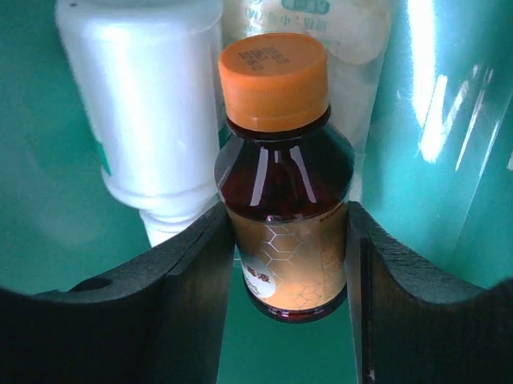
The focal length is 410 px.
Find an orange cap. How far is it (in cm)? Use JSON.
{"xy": [273, 64], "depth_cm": 9.3}
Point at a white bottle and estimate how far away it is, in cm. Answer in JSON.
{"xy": [136, 19], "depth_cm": 9.8}
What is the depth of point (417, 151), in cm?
16.6
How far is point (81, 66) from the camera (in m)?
0.105
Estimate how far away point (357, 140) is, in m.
0.159
